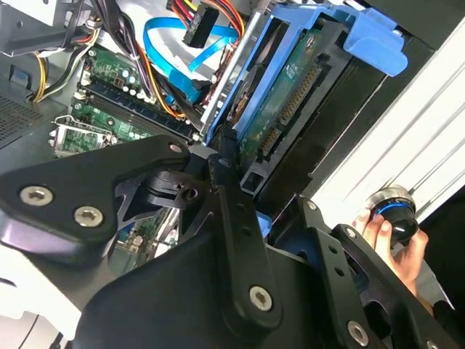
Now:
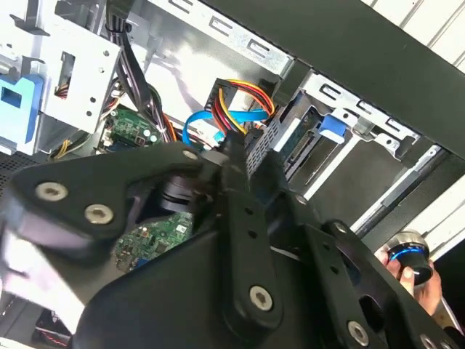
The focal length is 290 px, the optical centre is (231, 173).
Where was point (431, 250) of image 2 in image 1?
[417, 209]
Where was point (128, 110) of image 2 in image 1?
[107, 51]
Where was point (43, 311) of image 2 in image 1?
hidden
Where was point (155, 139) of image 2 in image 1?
[133, 80]
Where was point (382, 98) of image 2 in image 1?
out of view
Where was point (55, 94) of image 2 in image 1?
out of view
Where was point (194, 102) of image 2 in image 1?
[173, 44]
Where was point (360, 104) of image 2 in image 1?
out of view
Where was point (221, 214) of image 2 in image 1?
on the gripper
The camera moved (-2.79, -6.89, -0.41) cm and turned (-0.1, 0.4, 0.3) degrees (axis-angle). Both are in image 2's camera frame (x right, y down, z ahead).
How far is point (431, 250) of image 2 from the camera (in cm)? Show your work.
Same point in image 1: (417, 209)
Lens distortion: small
Corrected for the turn = (417, 209) rotated by (0.1, -0.4, -0.3) degrees = (414, 207)
Disparity in y = 207 − 250 = -43 px
Pixels from centre = 207 − 173 = 34 px
Depth = (focal length × move down − pixels from centre × move ahead) ÷ disparity = (290 × (-6.89) − 34 × (-0.41)) ÷ (-43) = (-1998.1 − (-13.94)) ÷ (-43) = -1984.16 ÷ (-43) = 46.1 cm
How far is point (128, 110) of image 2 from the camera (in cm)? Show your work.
Same point in image 1: (107, 51)
Lens distortion: small
Corrected for the turn = (107, 51) rotated by (0.1, -0.4, -0.3) degrees = (104, 51)
Disparity in y = 51 − 110 = -59 px
Pixels from centre = 51 − 173 = -122 px
Depth = (focal length × move down − pixels from centre × move ahead) ÷ disparity = (290 × (-6.89) − (-122) × (-0.41)) ÷ (-59) = (-1998.1 − 50.02) ÷ (-59) = -2048.12 ÷ (-59) = 34.7 cm
